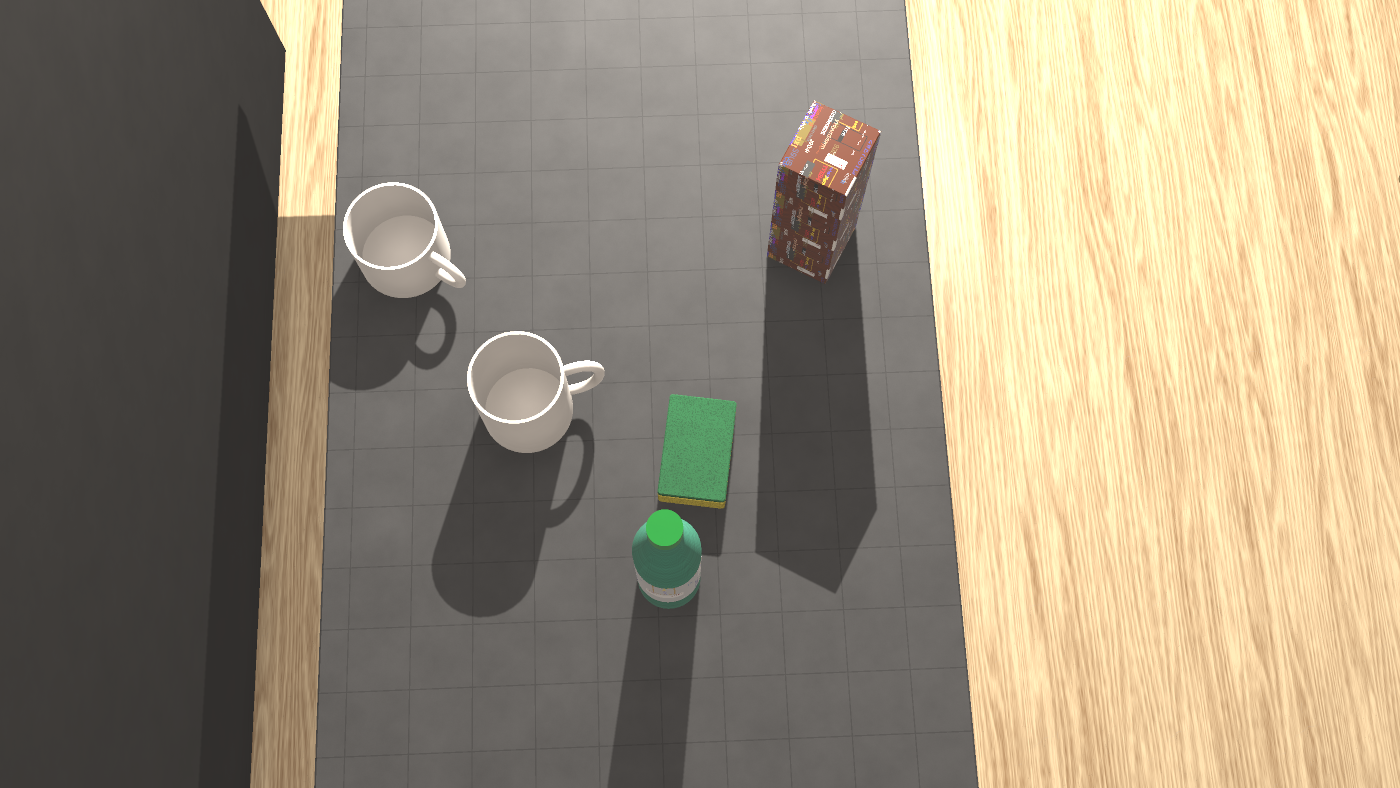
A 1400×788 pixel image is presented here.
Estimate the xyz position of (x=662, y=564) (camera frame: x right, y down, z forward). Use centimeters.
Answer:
(-3.1, 14.3, 121.4)

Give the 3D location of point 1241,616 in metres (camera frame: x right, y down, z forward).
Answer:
(0.755, 0.310, 2.023)

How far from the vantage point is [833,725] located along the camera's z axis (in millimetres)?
1342

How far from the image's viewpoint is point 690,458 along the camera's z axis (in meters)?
1.38

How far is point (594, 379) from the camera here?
1.39 metres

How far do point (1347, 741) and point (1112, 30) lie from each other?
111.9 centimetres

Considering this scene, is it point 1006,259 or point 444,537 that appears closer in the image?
point 444,537

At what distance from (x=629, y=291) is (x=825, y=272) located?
0.20 meters

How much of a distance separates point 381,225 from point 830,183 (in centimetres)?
48.8

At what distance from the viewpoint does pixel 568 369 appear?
4.417 feet

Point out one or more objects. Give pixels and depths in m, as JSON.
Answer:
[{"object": "bottle", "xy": [667, 560], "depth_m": 1.209}]

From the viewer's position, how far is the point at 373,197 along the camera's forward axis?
142.9 centimetres

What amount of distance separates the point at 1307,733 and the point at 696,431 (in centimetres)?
110.3

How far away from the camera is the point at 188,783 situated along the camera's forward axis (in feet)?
5.61

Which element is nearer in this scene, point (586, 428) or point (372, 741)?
point (372, 741)

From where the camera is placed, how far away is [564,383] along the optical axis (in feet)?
4.38

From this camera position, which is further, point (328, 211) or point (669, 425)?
point (328, 211)

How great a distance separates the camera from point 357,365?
4.732 ft
